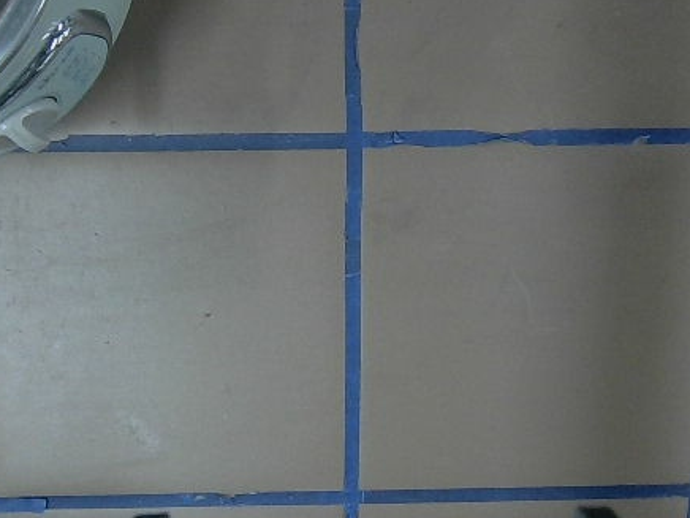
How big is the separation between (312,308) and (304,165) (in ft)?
0.297

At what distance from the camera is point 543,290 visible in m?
0.473

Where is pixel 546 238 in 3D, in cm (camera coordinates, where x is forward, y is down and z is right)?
(46.6, -1.3, 12.7)

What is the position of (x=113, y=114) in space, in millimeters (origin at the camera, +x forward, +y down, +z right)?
(437, -87, -140)

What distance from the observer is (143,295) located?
459mm

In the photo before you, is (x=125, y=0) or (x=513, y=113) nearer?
(x=125, y=0)

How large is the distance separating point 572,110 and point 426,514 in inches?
11.06

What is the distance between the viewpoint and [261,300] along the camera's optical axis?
464 millimetres

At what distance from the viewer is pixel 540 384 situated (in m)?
0.485

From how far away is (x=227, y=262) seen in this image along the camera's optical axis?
45.8 cm

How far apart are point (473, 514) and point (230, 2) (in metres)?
0.367

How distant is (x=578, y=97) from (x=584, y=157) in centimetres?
3.7

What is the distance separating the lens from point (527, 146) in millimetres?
455

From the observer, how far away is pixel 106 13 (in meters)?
0.359

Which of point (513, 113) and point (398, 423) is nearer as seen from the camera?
point (513, 113)

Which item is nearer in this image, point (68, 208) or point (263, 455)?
point (68, 208)

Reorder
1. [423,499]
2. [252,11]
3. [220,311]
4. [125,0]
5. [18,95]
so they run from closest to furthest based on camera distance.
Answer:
[18,95] → [125,0] → [252,11] → [220,311] → [423,499]

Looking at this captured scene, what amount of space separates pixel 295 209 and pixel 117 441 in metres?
0.193

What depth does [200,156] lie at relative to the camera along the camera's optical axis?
44.5 cm

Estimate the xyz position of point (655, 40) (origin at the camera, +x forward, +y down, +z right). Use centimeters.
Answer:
(44.6, -13.1, 18.6)

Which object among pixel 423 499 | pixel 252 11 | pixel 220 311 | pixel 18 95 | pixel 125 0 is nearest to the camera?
pixel 18 95

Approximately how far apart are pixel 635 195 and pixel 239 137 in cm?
24.9

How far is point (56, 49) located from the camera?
322 mm
